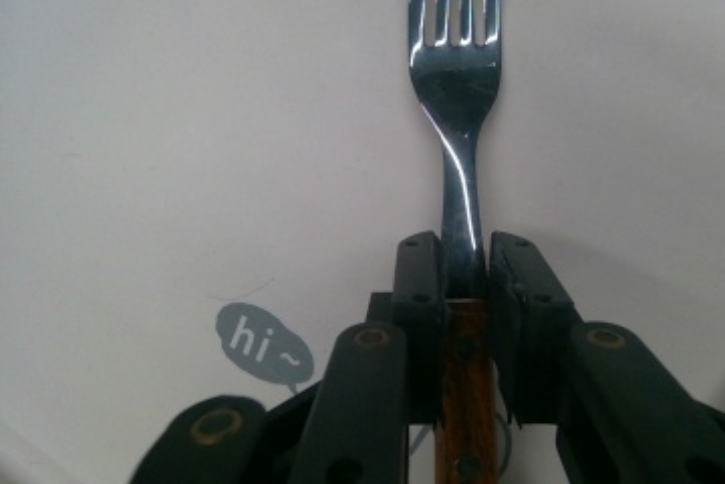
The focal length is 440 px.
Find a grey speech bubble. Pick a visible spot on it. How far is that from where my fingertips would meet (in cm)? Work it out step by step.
Where the fingertips would meet: at (460, 267), depth ≈ 11.2 cm
Grey speech bubble: at (264, 347), depth ≈ 13.0 cm
Ahead = object depth - fingertip depth = 13.0 - 11.2 = 1.8 cm
Right of the fingertips ≈ -5.7 cm
Down from the fingertips ≈ 2.5 cm
Total distance = sqrt(ahead^2 + right^2 + down^2) = sqrt(1.8^2 + (-5.7)^2 + 2.5^2) = 6.5 cm
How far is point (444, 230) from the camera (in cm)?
9.7
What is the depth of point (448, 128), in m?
0.098
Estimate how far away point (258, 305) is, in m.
0.130
